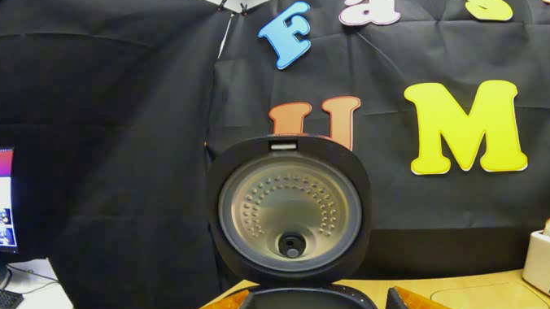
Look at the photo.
What is the depth value of the spot at column 344, row 242 in centimeters? Round it. Answer in a sentence. Answer: I'd estimate 33 centimetres.
Depth reading at the spot at column 129, row 130 in centimeters? Round it. Tell me briefly. Answer: Roughly 83 centimetres from the viewpoint.
Depth reading at the spot at column 273, row 14 in centimeters? Round it. Answer in a sentence. Answer: Its depth is about 101 centimetres.
Say how far the spot at column 344, row 242 is from the spot at column 318, row 234. (Unit: centimeters) Round it. Tell me briefly. Answer: ~4 centimetres
Which of these two is further from the camera: the spot at column 291, row 141, the spot at column 108, row 121? Answer in a sentence. Answer: The spot at column 108, row 121 lies farther out.
